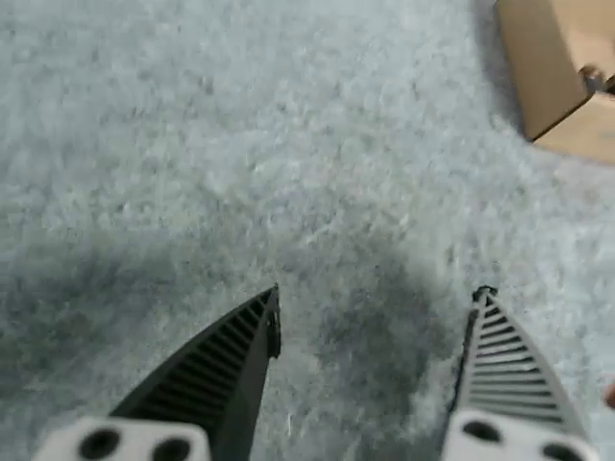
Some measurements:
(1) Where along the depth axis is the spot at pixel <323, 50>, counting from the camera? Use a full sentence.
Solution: Seen from the camera, the spot at pixel <323, 50> lies at a depth of 28.4 centimeters.
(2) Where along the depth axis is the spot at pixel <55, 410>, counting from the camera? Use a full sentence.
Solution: Seen from the camera, the spot at pixel <55, 410> lies at a depth of 16.2 centimeters.
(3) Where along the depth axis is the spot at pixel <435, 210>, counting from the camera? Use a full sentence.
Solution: Seen from the camera, the spot at pixel <435, 210> lies at a depth of 25.4 centimeters.
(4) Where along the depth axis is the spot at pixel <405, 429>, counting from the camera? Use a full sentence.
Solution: Seen from the camera, the spot at pixel <405, 429> lies at a depth of 19.6 centimeters.
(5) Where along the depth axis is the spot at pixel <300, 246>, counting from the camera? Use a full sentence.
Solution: Seen from the camera, the spot at pixel <300, 246> lies at a depth of 21.9 centimeters.
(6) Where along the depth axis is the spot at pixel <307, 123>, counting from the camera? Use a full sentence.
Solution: Seen from the camera, the spot at pixel <307, 123> lies at a depth of 25.4 centimeters.
